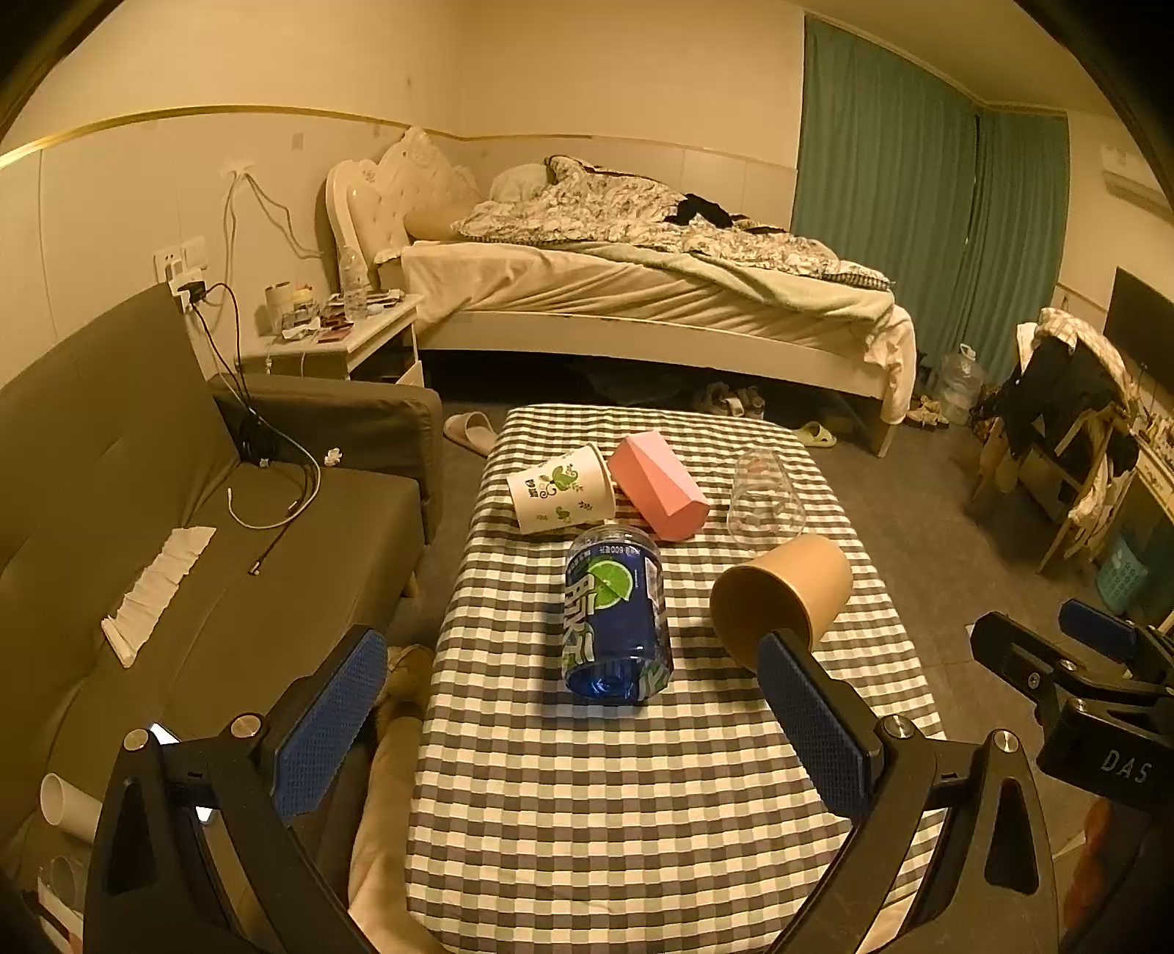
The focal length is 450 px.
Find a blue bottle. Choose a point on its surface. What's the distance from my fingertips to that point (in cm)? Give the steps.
Where the fingertips would meet: pixel (569, 620), depth ~ 13.1 cm
Blue bottle: pixel (615, 616), depth ~ 26.4 cm
Forward = object depth - fingertip depth = 26.4 - 13.1 = 13.3 cm
Right of the fingertips ~ 2.7 cm
Down from the fingertips ~ 3.3 cm
Distance = sqrt(forward**2 + right**2 + down**2) = sqrt(13.3**2 + 2.7**2 + 3.3**2) = 14.0 cm
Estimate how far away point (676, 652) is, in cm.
31.5
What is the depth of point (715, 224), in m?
1.645
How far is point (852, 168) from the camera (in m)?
1.944
